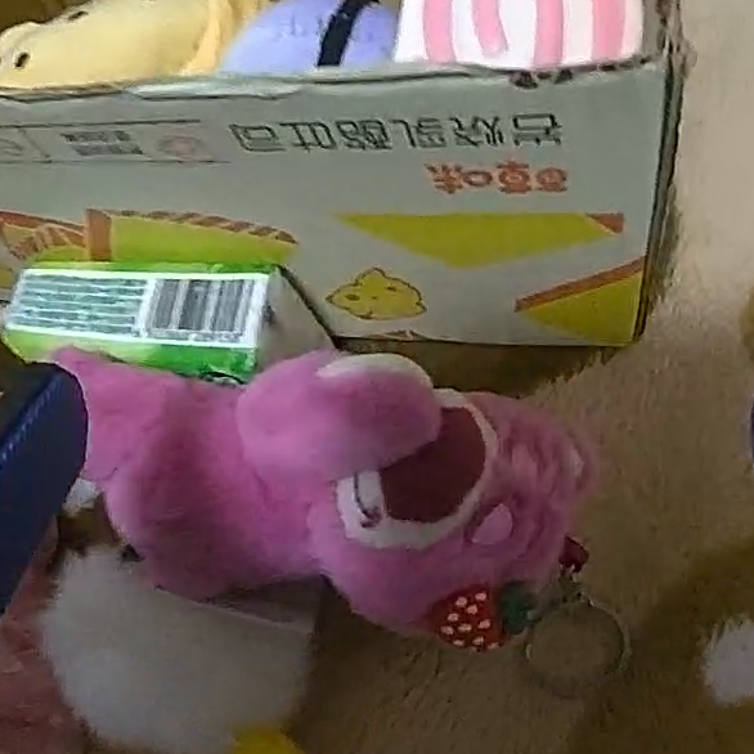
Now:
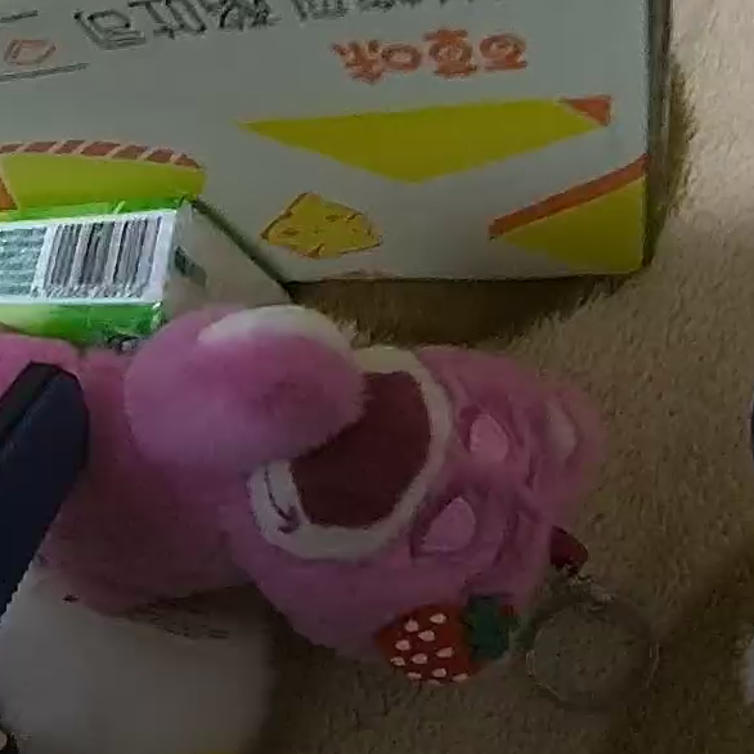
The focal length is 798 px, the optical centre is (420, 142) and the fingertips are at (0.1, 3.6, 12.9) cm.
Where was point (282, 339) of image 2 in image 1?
[391, 376]
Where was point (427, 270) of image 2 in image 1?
[457, 335]
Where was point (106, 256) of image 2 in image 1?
[204, 307]
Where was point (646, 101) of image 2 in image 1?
[650, 219]
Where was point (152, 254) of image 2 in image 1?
[247, 308]
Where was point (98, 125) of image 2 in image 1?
[213, 203]
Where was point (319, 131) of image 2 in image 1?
[396, 224]
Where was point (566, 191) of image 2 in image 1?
[579, 279]
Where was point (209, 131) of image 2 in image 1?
[305, 216]
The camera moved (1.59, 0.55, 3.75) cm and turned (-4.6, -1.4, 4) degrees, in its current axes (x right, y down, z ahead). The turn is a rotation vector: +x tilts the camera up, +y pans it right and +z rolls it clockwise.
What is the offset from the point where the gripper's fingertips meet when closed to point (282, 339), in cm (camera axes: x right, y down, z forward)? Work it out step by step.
Match in image 1: (391, 376)
Lens distortion: small
Without the rotation = (391, 376) rotated by (4.6, 1.4, -4) degrees = (425, 309)
Shift in x = 425 - 282 = 143 px
Pixels from centre = 425 - 420 = 5 px
Depth = (focal length * move right - pixels from centre * move ahead) / shift = (798 * 1.59 - 5 * 3.75) / 143 = (1268.82 - 18.75) / 143 = 1250.07 / 143 = 8.7 cm
Right of the camera = (x - centre x) * depth / focal length = (282 - 420) * 8.7 / 798 = -1.5 cm
Down from the camera = (y - centre y) * depth / focal length = (339 - 142) * 8.7 / 798 = 2.1 cm
From the fingertips = (right, down, depth) - fingertips = (-1.5, 2.1, 8.7) - (0.1, 3.6, 12.9) = (-1.6, -1.5, -4.2) cm
Between the fingers? no
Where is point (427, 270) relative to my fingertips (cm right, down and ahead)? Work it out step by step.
Match in image 1: (457, 335)
Lens distortion: small
Without the rotation = (457, 335) rotated by (4.6, 1.4, -4) degrees = (487, 265)
Shift in x = 487 - 427 = 60 px
Pixels from centre = 487 - 420 = 67 px
Depth = (focal length * move right - pixels from centre * move ahead) / shift = (798 * 1.59 - 67 * 3.75) / 60 = (1268.82 - 251.25) / 60 = 1017.57 / 60 = 17.0 cm
Right of the camera = (x - centre x) * depth / focal length = (427 - 420) * 17.0 / 798 = 0.1 cm
Down from the camera = (y - centre y) * depth / focal length = (270 - 142) * 17.0 / 798 = 2.7 cm
From the fingertips = (right, down, depth) - fingertips = (0.1, 2.7, 17.0) - (0.1, 3.6, 12.9) = (0.0, -0.9, 4.1) cm
Between the fingers? no
